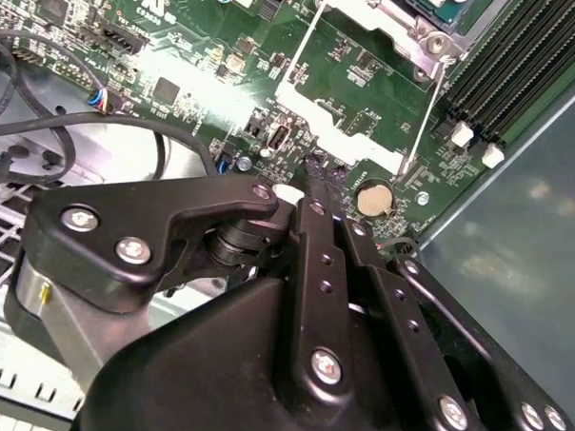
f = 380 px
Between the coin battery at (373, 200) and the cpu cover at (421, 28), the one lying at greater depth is the coin battery.
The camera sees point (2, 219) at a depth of 18.0 cm.
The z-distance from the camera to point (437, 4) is 15.6 cm.
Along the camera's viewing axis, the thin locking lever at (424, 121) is 18.5 cm out.
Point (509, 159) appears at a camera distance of 19.2 cm.
